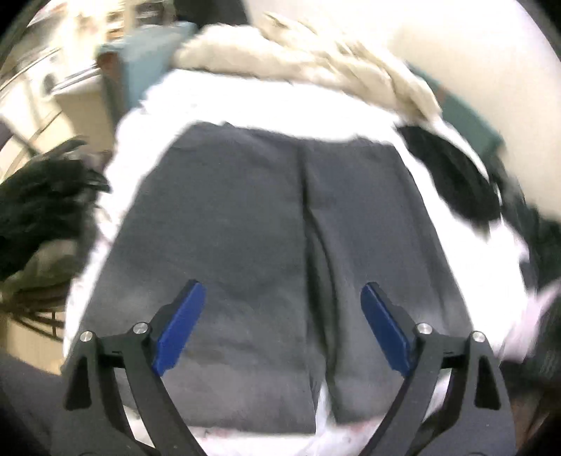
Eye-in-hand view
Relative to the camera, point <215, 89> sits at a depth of 52cm.
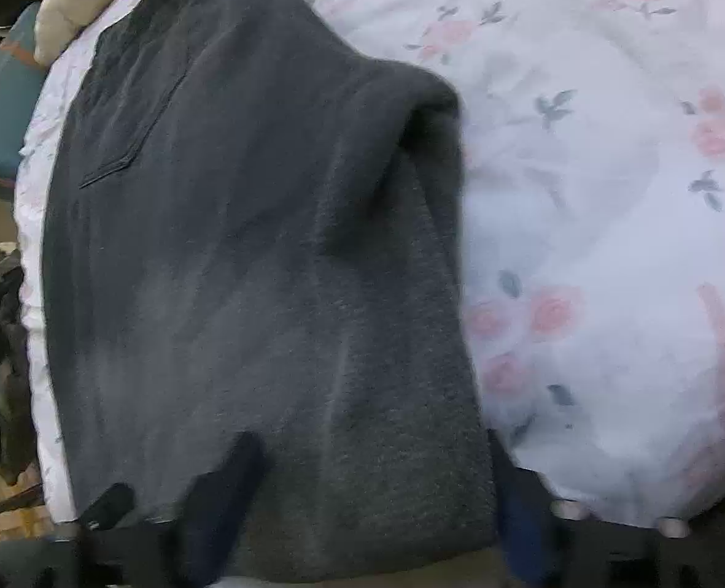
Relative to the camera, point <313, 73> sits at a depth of 16cm.
